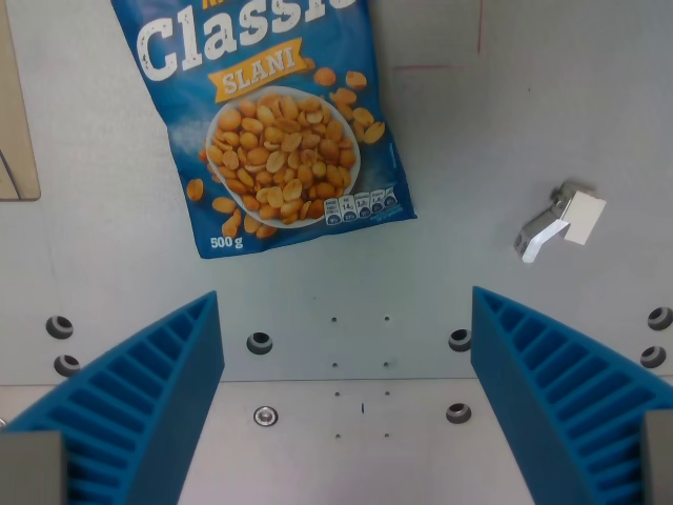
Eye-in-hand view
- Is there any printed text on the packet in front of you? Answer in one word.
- Yes
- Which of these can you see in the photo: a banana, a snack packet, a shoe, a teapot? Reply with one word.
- Packet
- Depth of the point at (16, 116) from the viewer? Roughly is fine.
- 327mm
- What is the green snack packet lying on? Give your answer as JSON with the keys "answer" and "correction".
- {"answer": "a grey surface", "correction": "the snack packet is blue, not green"}
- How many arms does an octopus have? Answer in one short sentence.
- An octopus has eight arms.
